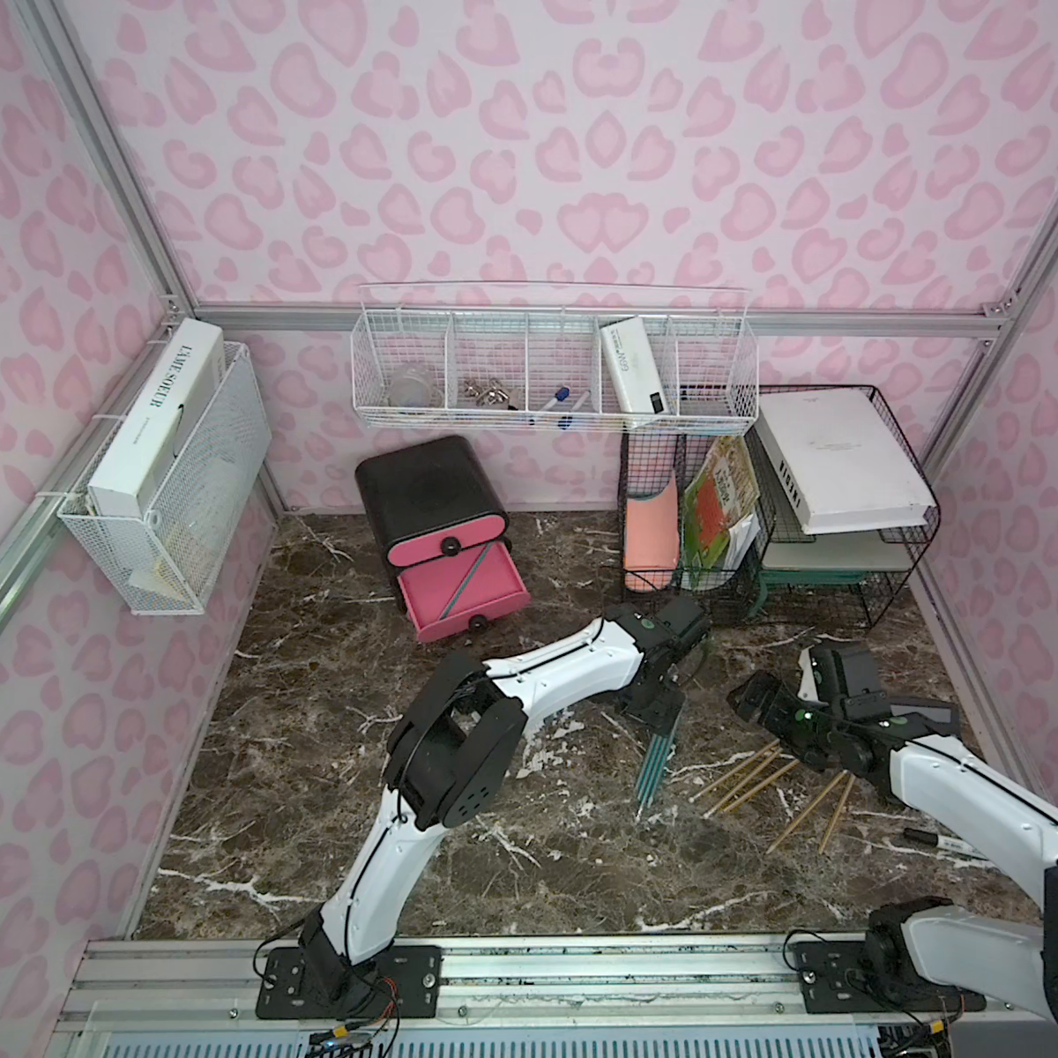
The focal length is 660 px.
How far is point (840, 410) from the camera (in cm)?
103.5
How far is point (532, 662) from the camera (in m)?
0.602
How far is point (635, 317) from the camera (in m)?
0.941
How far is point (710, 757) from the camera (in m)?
0.926
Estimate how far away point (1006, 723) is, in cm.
100.7
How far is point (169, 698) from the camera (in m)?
0.963
